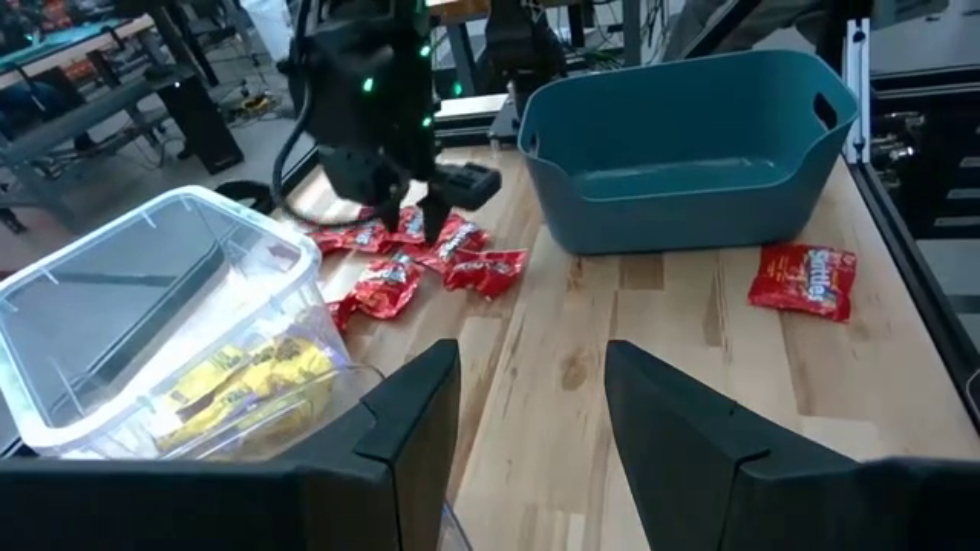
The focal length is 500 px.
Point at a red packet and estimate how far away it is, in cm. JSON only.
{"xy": [804, 277], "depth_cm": 41.1}
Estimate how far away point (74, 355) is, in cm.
44.9
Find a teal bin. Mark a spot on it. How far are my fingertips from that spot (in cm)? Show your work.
Where the fingertips would meet: at (539, 366), depth ≈ 11.0 cm
Teal bin: at (682, 150), depth ≈ 56.8 cm
Forward = object depth - fingertip depth = 56.8 - 11.0 = 45.8 cm
Right of the fingertips ≈ 20.7 cm
Down from the fingertips ≈ -16.8 cm
Distance = √(forward² + right² + down²) = √(45.8² + 20.7² + (-16.8)²) = 53.0 cm
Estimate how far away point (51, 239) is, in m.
2.975
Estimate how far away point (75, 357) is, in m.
0.449
